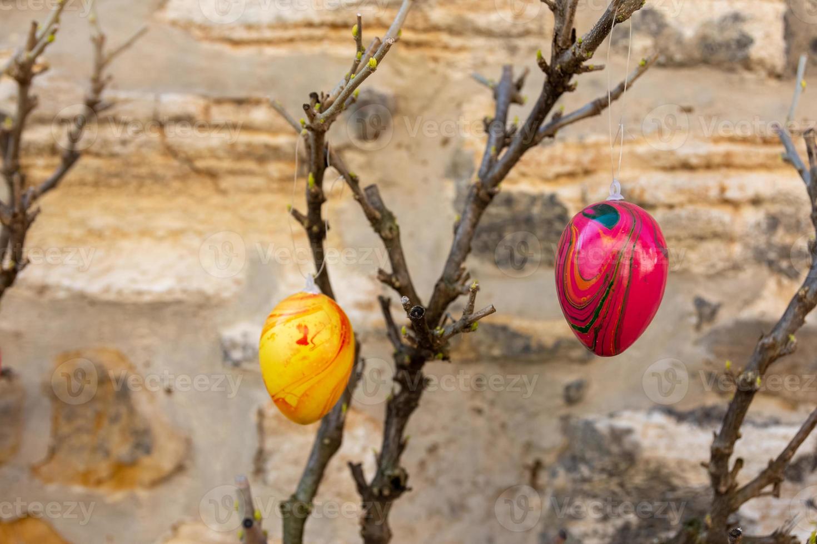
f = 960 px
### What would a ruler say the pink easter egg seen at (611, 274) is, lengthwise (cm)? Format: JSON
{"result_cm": 6.3}

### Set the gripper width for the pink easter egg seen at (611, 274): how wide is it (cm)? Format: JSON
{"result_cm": 4.5}

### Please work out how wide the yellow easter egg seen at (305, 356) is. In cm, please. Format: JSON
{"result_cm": 4.1}

